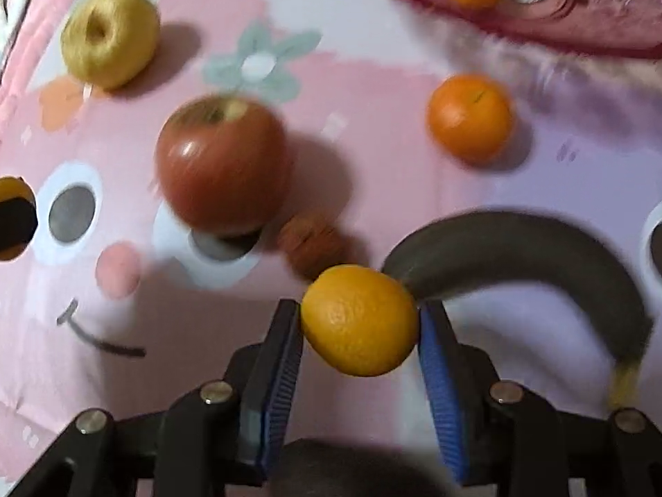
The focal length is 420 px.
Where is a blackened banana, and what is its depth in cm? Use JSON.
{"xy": [532, 255], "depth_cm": 16.9}
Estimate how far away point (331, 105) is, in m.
0.232
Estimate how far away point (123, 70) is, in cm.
23.1
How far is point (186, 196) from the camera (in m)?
0.169
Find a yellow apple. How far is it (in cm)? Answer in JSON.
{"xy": [110, 37], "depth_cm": 21.6}
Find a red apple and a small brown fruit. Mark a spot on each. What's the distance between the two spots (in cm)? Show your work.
Red apple: at (221, 162), depth ≈ 16.4 cm
Small brown fruit: at (311, 246), depth ≈ 17.7 cm
Offset across the image ≈ 4.9 cm
Depth offset = 17.7 - 16.4 = 1.3 cm
Total distance = √(offset across the image² + depth offset²) = √(4.9² + 1.3²) = 5.1 cm
